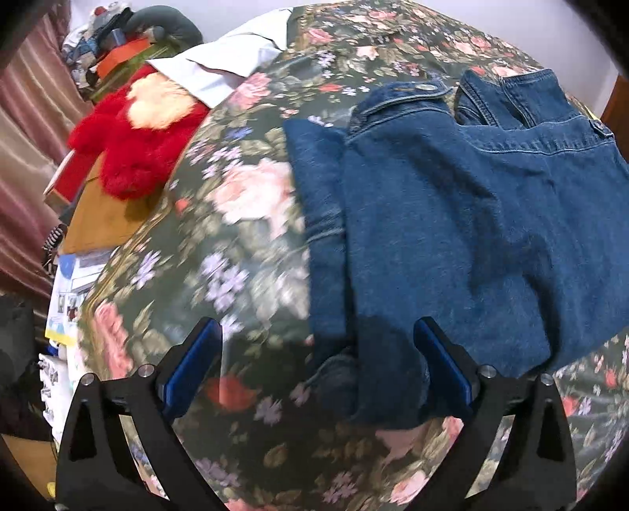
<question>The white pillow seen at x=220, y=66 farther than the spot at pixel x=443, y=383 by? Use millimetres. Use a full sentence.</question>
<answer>Along the viewing axis, the white pillow seen at x=220, y=66 lies beyond the spot at pixel x=443, y=383 by 209 mm.</answer>
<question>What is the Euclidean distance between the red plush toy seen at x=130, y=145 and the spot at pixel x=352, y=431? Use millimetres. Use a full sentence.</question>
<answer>Measured point to point, the red plush toy seen at x=130, y=145 and the spot at pixel x=352, y=431 are 360 mm apart.</answer>
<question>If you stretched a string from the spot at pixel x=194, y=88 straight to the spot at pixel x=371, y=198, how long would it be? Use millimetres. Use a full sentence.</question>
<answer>The straight-line distance between the spot at pixel x=194, y=88 and the spot at pixel x=371, y=198 is 323 mm.</answer>
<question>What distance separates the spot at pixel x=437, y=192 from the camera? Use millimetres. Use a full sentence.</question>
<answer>Seen from the camera, the spot at pixel x=437, y=192 lies at a depth of 130 mm.</answer>
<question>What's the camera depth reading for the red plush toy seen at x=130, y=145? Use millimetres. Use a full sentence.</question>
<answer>The red plush toy seen at x=130, y=145 has a depth from the camera of 213 mm.</answer>
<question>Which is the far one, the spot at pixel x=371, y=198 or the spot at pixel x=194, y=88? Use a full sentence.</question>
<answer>Of the pair the spot at pixel x=371, y=198 and the spot at pixel x=194, y=88, the one farther out is the spot at pixel x=194, y=88.</answer>
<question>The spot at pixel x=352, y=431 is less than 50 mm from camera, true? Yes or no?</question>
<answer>no</answer>
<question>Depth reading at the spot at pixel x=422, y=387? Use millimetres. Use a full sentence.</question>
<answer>In camera coordinates, the spot at pixel x=422, y=387 has a depth of 91 mm.</answer>
